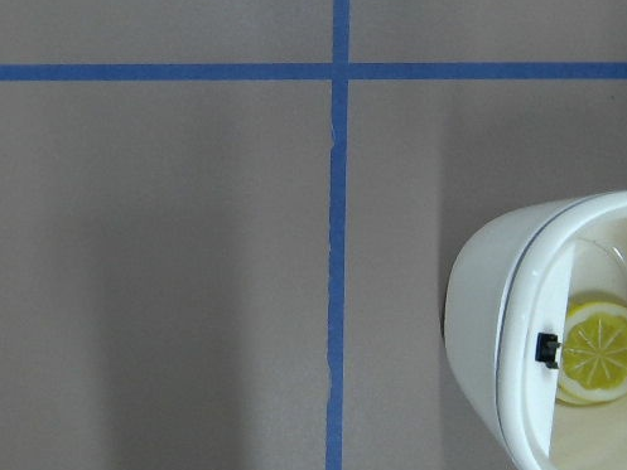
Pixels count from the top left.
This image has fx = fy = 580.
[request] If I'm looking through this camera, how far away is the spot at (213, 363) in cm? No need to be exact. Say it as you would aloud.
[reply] Thirty-six centimetres
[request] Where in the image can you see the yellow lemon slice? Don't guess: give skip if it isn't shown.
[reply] (603, 350)
